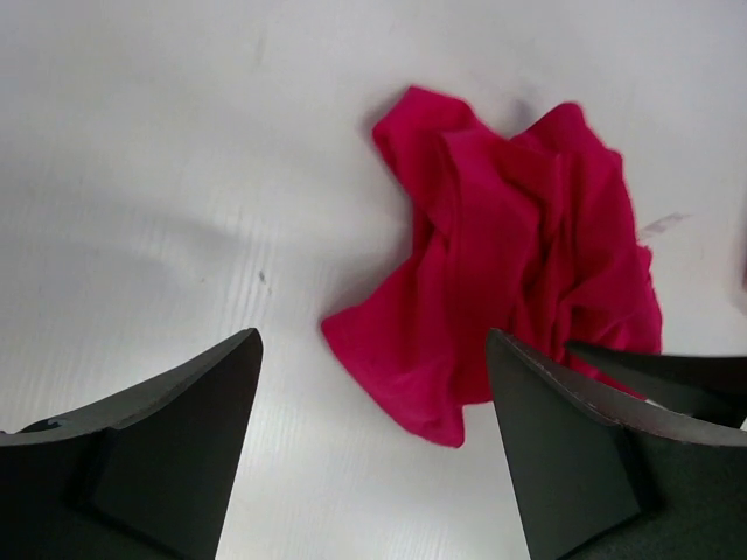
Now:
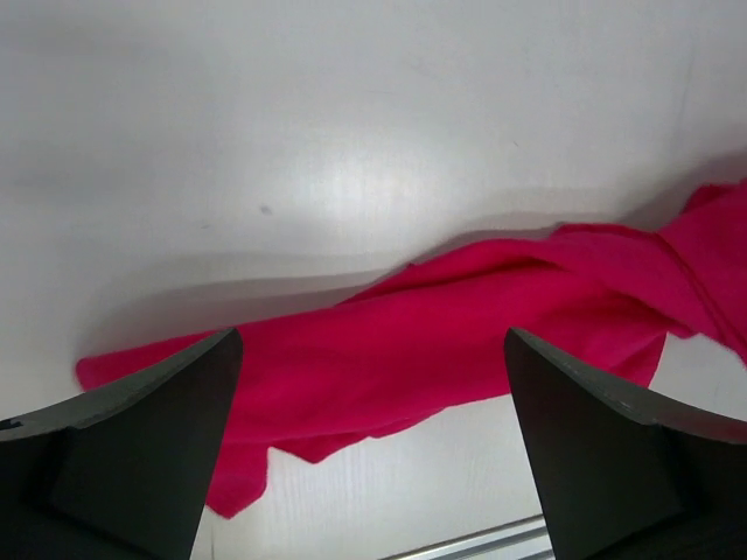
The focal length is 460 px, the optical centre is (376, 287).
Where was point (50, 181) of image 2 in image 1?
[56, 204]
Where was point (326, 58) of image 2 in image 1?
[342, 164]
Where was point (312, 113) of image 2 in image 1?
[320, 205]
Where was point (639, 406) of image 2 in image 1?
on the gripper
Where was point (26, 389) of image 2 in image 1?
out of view
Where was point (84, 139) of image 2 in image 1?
[107, 174]
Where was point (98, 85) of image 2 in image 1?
[138, 131]
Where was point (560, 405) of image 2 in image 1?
on the gripper
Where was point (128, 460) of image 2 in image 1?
on the gripper
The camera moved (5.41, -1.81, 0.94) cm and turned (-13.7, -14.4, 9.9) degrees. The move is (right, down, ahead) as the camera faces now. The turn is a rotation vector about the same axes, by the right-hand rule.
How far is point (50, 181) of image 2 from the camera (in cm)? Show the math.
Match in image 1: (56, 204)
Lens distortion: small
Corrected for the turn = (56, 204) rotated by (13.7, 14.4, -9.9) degrees = (175, 147)
Shift in x = 175 - 50 = 125 px
Pixels from centre = 175 - 376 = -201 px
Depth = (focal length * move right - pixels from centre * move ahead) / shift = (460 * 5.41 - (-201) * 0.94) / 125 = (2488.6 - (-188.94)) / 125 = 2677.54 / 125 = 21.4 cm
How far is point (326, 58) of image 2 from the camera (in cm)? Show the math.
Match in image 1: (342, 164)
Lens distortion: small
Corrected for the turn = (342, 164) rotated by (13.7, 14.4, -9.9) degrees = (428, 32)
Shift in x = 428 - 326 = 102 px
Pixels from centre = 428 - 376 = 52 px
Depth = (focal length * move right - pixels from centre * move ahead) / shift = (460 * 5.41 - 52 * 0.94) / 102 = (2488.6 - 48.88) / 102 = 2439.72 / 102 = 23.9 cm
